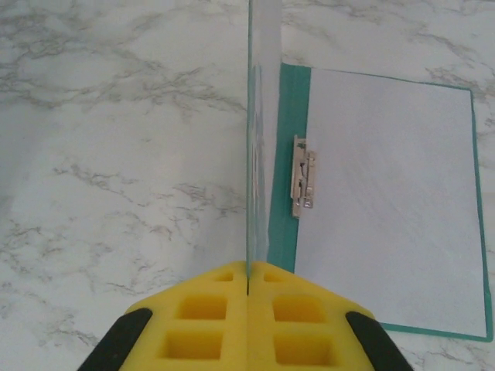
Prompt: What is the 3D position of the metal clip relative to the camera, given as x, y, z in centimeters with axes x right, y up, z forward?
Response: (6.7, 0.9, 35.3)

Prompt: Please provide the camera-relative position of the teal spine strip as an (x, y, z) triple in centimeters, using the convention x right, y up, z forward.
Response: (5.4, 8.4, 37.5)

